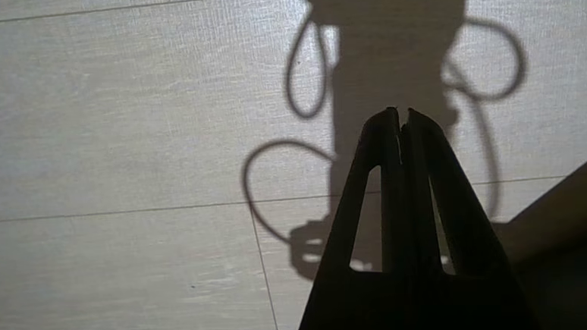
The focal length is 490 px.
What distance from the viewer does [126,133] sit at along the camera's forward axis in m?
0.492

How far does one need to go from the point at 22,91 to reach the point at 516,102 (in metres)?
0.455

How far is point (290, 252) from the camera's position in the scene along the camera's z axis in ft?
1.723

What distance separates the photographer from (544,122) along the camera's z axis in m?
0.426

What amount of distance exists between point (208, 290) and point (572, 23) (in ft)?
1.489

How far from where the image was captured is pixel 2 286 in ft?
1.999

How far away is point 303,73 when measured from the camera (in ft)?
1.442

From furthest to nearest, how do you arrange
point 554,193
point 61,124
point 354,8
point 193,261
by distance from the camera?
point 193,261 > point 61,124 > point 554,193 > point 354,8

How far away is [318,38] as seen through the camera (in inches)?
16.70

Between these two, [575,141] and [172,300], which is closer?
[575,141]

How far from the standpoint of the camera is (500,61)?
0.409 meters

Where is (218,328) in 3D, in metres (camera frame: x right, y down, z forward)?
(-0.084, 0.188, 0.594)

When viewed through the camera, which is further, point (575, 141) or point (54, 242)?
point (54, 242)

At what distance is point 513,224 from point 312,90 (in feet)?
0.787

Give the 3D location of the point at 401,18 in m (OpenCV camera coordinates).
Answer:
(0.091, -0.124, 0.406)

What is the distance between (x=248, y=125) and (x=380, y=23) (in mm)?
153

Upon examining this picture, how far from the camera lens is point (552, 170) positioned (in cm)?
44.4

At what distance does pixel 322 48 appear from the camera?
428 millimetres

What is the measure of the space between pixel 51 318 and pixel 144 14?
0.390 m

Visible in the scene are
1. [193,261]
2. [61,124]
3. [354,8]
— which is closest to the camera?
[354,8]

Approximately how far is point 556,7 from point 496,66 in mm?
68

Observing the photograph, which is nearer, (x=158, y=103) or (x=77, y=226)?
(x=158, y=103)

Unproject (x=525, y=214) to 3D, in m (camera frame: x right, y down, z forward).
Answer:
(0.229, 0.049, 0.468)
